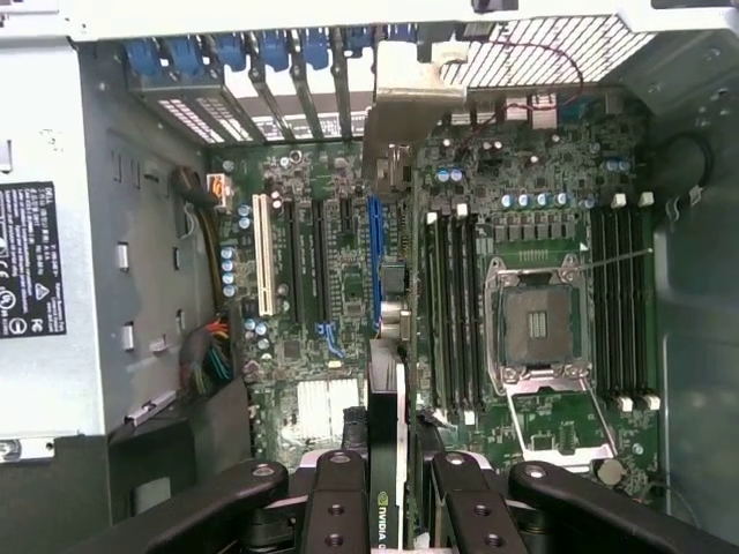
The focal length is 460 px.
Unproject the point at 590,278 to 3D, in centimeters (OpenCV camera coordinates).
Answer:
(16.4, -0.3, 33.4)

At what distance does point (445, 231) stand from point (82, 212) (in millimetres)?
225

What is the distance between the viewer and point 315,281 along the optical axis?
331 mm

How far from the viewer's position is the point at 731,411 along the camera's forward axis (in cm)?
27.3

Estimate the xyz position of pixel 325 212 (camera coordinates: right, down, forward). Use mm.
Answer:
(-32, -50, 330)

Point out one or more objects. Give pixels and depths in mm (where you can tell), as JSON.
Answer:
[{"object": "motherboard", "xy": [336, 347], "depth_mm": 333}, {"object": "gpu", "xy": [392, 382]}]

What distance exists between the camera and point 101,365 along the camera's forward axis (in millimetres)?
191

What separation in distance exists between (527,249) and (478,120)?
0.099 metres

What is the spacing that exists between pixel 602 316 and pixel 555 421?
0.085 m

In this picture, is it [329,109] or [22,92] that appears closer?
[22,92]

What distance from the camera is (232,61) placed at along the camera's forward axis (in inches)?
8.48

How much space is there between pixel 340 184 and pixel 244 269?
93 millimetres

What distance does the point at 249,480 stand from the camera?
0.094 metres

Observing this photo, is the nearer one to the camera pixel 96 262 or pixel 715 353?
pixel 96 262

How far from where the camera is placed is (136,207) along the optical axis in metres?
0.229

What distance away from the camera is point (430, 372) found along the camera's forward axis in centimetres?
33.4

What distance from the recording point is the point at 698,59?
23.0 cm
